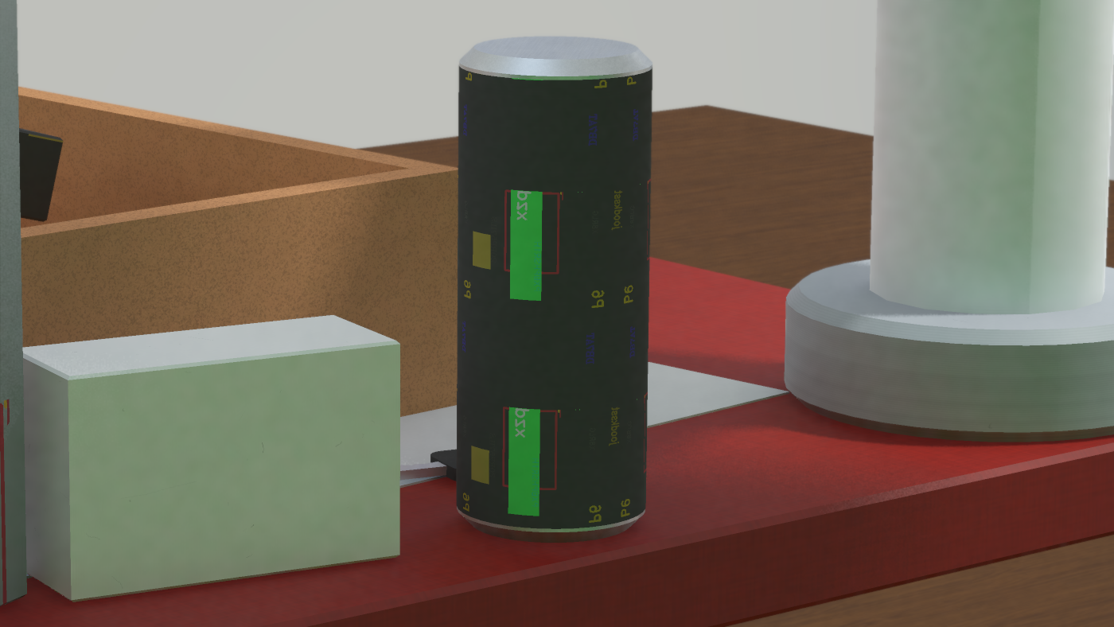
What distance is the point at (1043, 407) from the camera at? 1.2 m
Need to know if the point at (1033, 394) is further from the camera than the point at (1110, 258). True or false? false
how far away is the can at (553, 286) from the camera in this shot 1.1 m
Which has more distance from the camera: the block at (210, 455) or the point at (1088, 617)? the point at (1088, 617)
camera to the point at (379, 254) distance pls 1.2 m
